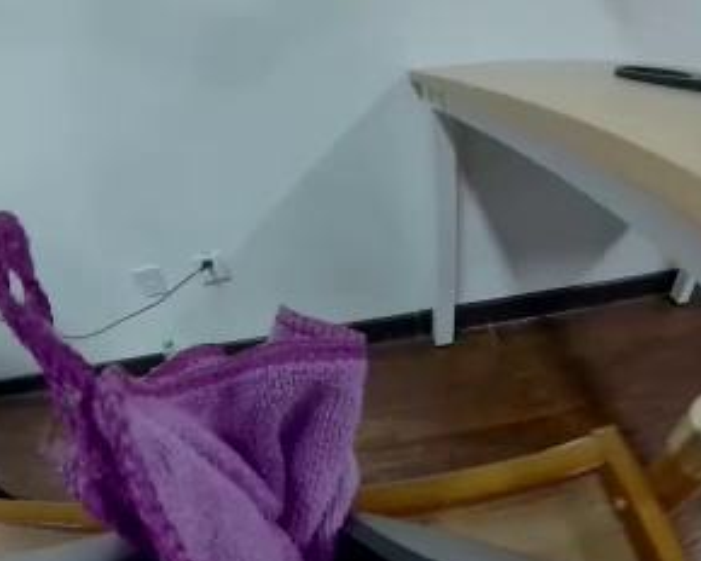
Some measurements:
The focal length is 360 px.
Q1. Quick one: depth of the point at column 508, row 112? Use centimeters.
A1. 37.8 centimeters

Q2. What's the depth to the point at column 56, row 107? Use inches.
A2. 25.9 inches

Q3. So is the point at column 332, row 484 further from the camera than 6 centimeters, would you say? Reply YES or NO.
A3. YES

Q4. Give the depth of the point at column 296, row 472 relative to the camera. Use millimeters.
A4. 80 millimeters

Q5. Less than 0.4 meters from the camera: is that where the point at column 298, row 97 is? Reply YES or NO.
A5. NO

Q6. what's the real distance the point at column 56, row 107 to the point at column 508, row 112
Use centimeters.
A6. 91.3 centimeters

